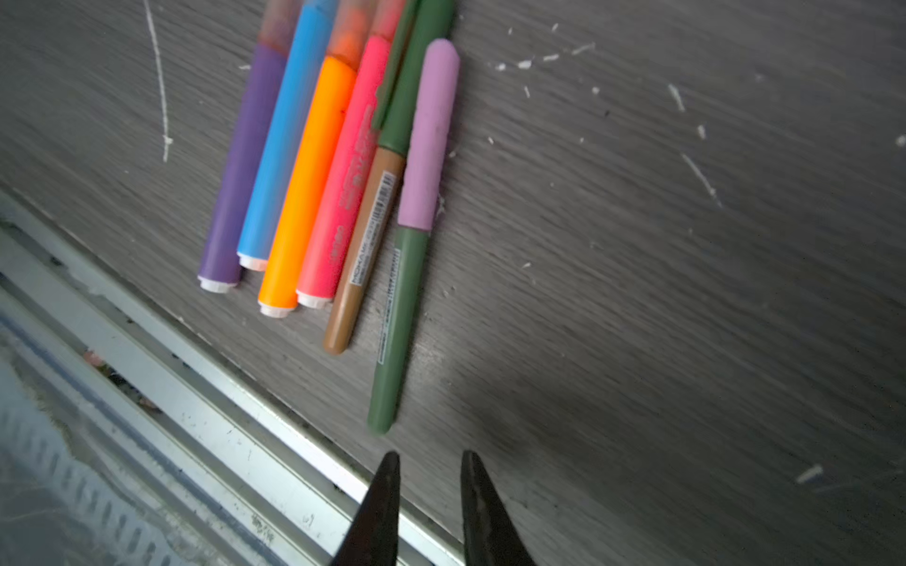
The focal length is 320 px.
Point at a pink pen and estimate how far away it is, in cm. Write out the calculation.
Position in the image: (338, 211)
Opposite edges: (337, 148), (372, 158)
Size in the image = √((372 − 337)² + (158 − 148)²) = 36 px
Real size ≈ 1.3 cm
Distance from the camera = focal length × real size / size in the image = 320 × 1.3 / 36 = 11.6 cm
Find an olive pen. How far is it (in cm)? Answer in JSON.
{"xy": [441, 60], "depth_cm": 10.5}
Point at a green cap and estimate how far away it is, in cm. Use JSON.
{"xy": [426, 20], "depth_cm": 10.9}
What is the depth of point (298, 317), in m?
0.14
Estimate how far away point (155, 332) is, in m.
0.16
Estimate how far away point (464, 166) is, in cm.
12.2
